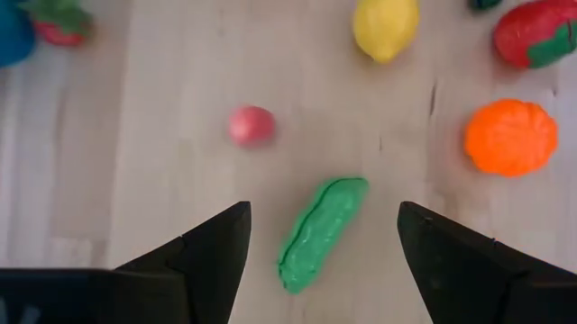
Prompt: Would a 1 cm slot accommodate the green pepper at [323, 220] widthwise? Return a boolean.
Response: False

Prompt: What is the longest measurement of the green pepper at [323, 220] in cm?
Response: 8.3 cm.

